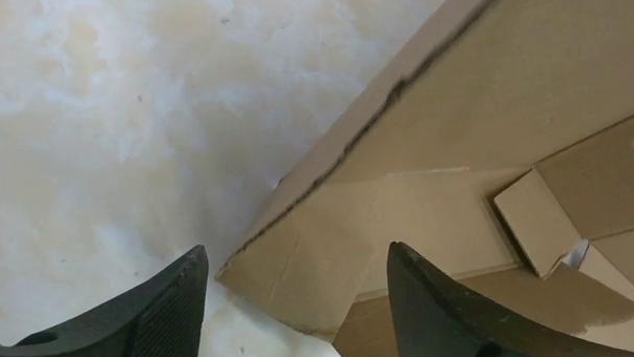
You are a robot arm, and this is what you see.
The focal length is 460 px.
What is the lateral distance, with direction, from the gripper tips to the box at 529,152? Reply in plain English. Answer: It's 5.2in right.
Would the hand remain short of the box following a 3in forward move along its axis? Return a boolean. Answer: true
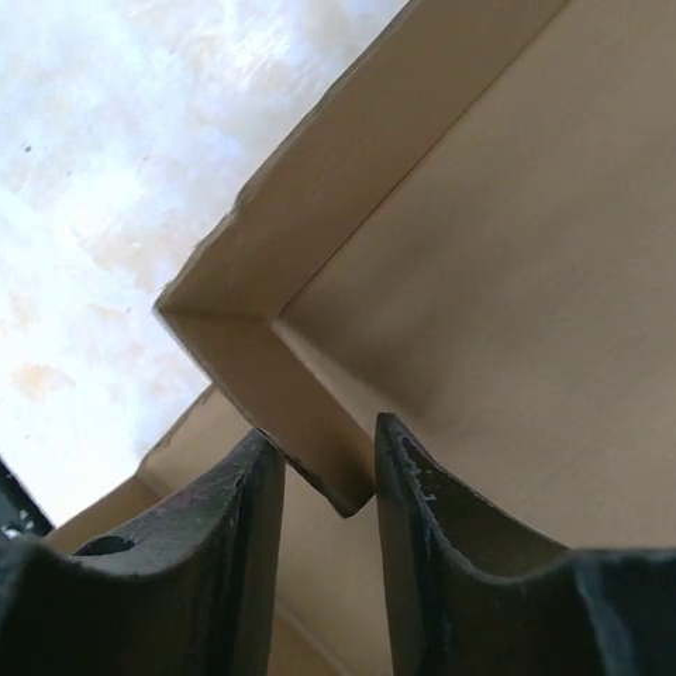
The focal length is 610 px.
What is the lateral distance, with direction, from the gripper tips to the box at 576,247? Reply in plain English. Answer: It's 2.6in right.
Would the hand remain short of the box at 576,247 following a 0.7in forward move along its axis? Return a boolean. Answer: true
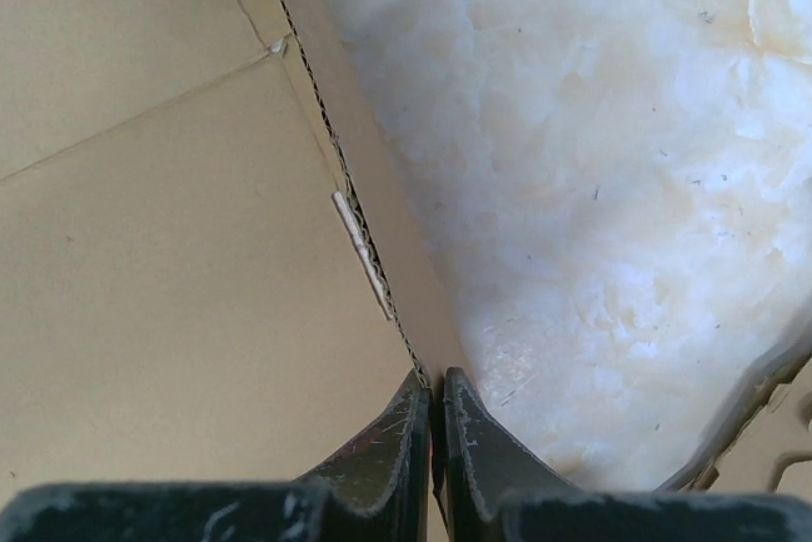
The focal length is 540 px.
What is the lateral distance, with direction, from the gripper tips to the box at 174,257? Reply in plain English. Answer: It's 4.6in left.
Would the hand remain short of the box at 174,257 following a 2in forward move along its axis? Return a boolean. Answer: true
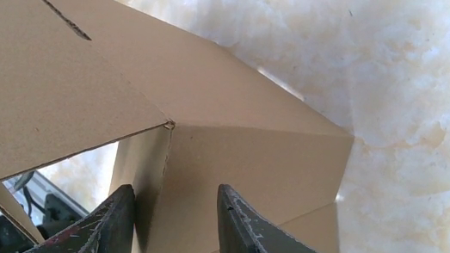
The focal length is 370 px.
What is the lateral distance, with direction, from the gripper tips to the box at 55,75? Reply in plain English. Answer: It's 1.7in left.
Would the hand remain short of the box at 55,75 following a 1.6in forward move along its axis? Return a boolean. Answer: false
